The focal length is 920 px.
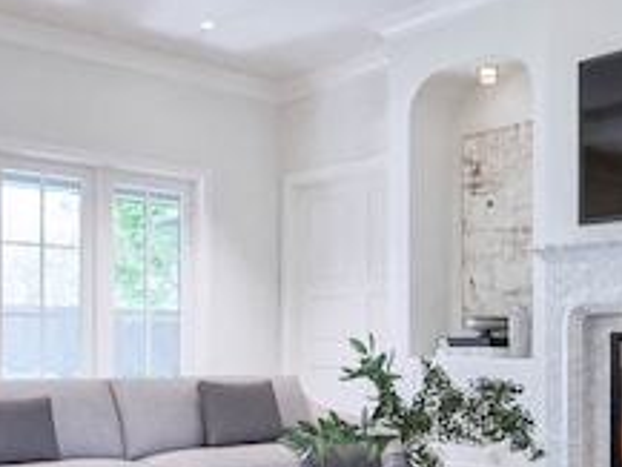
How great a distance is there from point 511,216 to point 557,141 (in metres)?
0.99

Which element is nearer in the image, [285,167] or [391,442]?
[391,442]

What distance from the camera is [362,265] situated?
6409 mm

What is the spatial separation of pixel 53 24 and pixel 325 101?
6.39ft

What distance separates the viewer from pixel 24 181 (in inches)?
231

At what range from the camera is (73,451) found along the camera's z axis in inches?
163

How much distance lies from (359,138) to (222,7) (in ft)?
4.65

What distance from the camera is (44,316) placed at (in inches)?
229

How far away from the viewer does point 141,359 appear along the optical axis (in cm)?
627

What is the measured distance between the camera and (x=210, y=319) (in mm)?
6549

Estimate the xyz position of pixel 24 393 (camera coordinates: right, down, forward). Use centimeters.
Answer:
(-129, 73, 415)

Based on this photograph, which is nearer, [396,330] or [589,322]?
[589,322]

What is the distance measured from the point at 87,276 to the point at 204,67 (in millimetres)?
1705

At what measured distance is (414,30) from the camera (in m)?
5.77

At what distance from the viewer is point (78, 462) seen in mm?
3950

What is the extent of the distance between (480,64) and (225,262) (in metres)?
2.33

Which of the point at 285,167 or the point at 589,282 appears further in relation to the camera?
the point at 285,167

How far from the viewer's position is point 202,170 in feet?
21.7

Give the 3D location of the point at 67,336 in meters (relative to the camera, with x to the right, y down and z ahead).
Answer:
(-1.56, 0.67, 5.93)

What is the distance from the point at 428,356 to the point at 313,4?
222 cm

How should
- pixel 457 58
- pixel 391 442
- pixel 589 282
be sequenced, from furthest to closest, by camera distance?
pixel 457 58, pixel 589 282, pixel 391 442

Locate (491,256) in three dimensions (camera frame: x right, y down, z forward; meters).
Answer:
(1.13, 0.15, 5.73)

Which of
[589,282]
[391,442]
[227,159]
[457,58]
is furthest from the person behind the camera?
[227,159]
